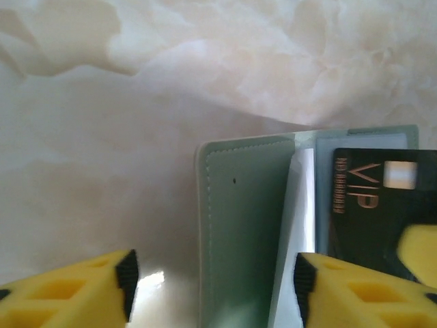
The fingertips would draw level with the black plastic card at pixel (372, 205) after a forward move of 0.023 m.
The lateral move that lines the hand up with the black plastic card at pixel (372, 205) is 0.064 m to the right.
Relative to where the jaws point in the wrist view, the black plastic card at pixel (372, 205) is 0.009 m up.
